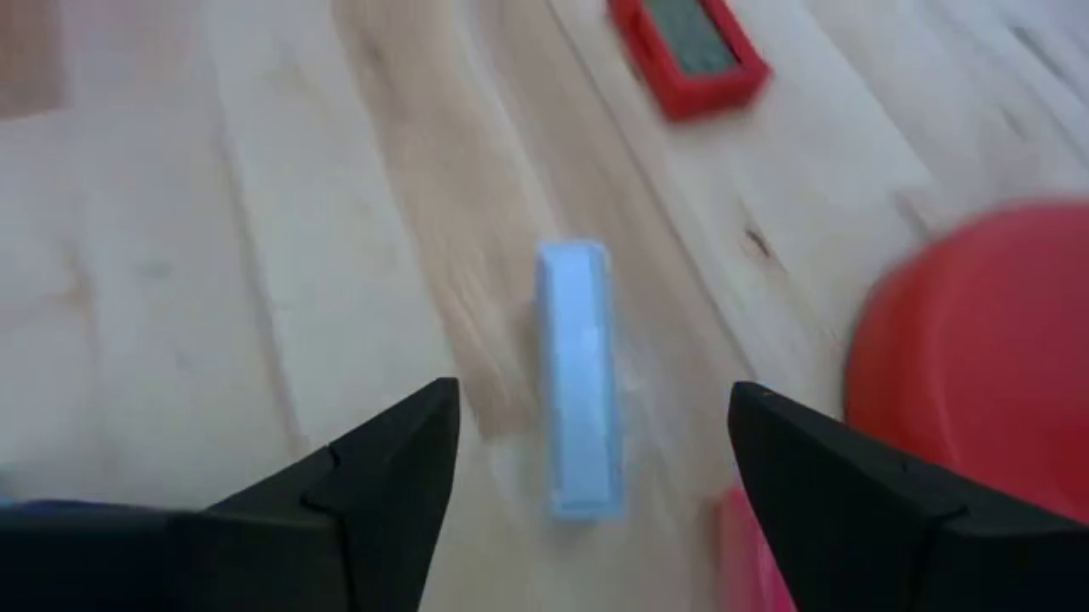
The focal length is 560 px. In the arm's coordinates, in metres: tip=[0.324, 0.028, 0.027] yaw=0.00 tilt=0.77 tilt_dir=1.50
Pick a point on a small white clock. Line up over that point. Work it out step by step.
Small white clock: at (579, 378)
Going straight down, the gripper lands at: (595, 412)
Offset right in the picture ≈ -0.003 m
Offset up in the picture ≈ 0.008 m
Picture right, in the arm's axes = (cos(yaw), sin(yaw)) = (cos(0.00), sin(0.00)) = (1.000, 0.000)
Picture up, in the arm's axes = (-sin(yaw), cos(yaw)) = (0.000, 1.000)
Move = offset right × picture right + offset up × picture up = -0.003 × (1.000, 0.000) + 0.008 × (0.000, 1.000) = (-0.003, 0.008) m
New position = tip + move = (0.324, 0.028) + (-0.003, 0.008) = (0.321, 0.036) m
Distance to move = √((-0.003)² + 0.008²) = 0.009 m
Lined up to begin with (within 0.02 m)? 0.009 < 0.02, so yes
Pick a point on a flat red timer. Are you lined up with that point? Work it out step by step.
Flat red timer: at (691, 50)
Going straight down, the gripper lands at: (595, 412)
Offset right in the picture ≈ 0.041 m
Offset up in the picture ≈ 0.130 m
Picture right, in the arm's axes = (cos(yaw), sin(yaw)) = (cos(0.00), sin(0.00)) = (1.000, 0.000)
Picture up, in the arm's axes = (-sin(yaw), cos(yaw)) = (0.000, 1.000)
Move = offset right × picture right + offset up × picture up = 0.041 × (1.000, 0.000) + 0.130 × (0.000, 1.000) = (0.041, 0.130) m
New position = tip + move = (0.324, 0.028) + (0.041, 0.130) = (0.365, 0.158) m
Distance to move = √(0.041² + 0.130²) = 0.136 m
Lined up (within 0.02 m)? 0.136 ≥ 0.02, so no
